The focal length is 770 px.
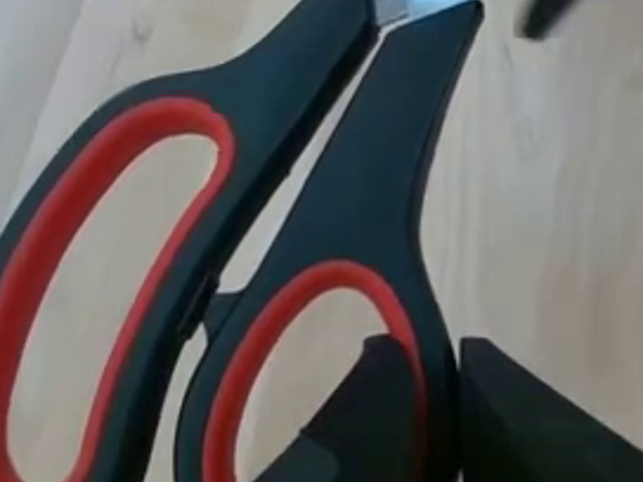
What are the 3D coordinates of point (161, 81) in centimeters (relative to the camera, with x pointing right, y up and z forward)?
(-2.4, 2.4, 11.6)

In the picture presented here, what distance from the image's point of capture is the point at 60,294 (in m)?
0.313

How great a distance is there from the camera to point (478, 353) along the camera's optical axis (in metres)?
0.100

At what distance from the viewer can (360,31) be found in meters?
0.114

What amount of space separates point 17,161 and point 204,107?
265 mm

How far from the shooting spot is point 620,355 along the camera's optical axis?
0.225 meters

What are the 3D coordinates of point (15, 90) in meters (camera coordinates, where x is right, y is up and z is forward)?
(-0.144, 0.071, 0.370)

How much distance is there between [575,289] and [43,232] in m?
0.174

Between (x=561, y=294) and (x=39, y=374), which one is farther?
(x=39, y=374)

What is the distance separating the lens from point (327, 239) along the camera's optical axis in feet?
0.352

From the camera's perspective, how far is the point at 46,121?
35.5 centimetres

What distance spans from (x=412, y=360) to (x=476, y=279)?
0.519ft

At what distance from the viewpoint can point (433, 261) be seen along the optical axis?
0.851 feet

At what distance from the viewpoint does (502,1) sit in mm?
290

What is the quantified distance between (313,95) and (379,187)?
0.017 m

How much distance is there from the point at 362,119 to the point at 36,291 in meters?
0.054

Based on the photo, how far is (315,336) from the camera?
26.4 cm

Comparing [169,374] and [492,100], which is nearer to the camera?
[169,374]

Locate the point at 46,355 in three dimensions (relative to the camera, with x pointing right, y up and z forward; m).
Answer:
(-0.106, -0.045, 0.304)

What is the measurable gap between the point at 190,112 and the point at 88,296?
209 mm

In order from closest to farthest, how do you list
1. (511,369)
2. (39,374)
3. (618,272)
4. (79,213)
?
(511,369), (79,213), (618,272), (39,374)

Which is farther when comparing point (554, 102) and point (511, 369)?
point (554, 102)

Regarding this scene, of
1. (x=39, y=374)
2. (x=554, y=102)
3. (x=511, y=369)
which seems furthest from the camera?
(x=39, y=374)
